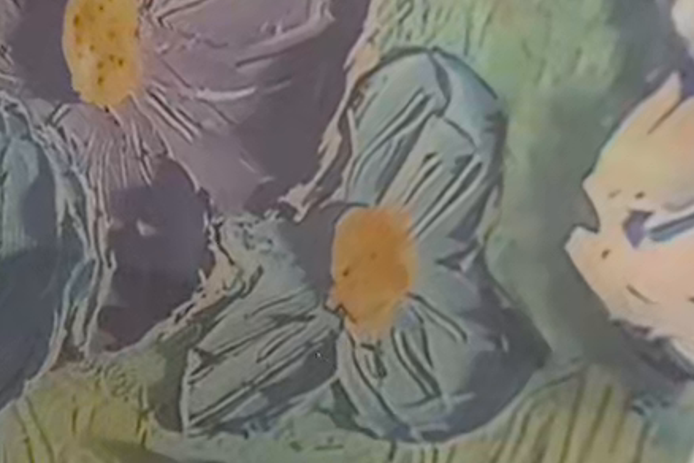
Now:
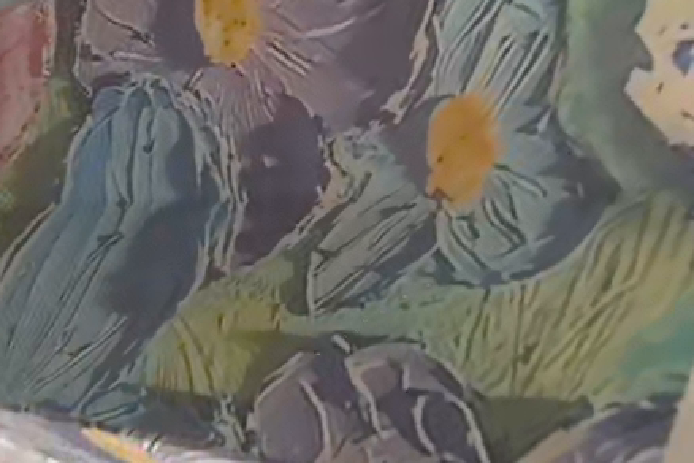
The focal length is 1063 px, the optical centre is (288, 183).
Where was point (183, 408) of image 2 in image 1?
out of view
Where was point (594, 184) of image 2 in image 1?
[522, 342]
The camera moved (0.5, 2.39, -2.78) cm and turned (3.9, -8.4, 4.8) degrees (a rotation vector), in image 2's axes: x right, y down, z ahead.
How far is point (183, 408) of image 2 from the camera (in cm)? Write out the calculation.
In image 1: out of view, so can't triangulate
Depth by eye ≈ 19.3 cm
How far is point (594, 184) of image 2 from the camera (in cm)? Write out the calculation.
In image 1: (522, 342)
Lens distortion: small, but non-square pixels can throw off triangulation
Depth by eye ≈ 15.2 cm
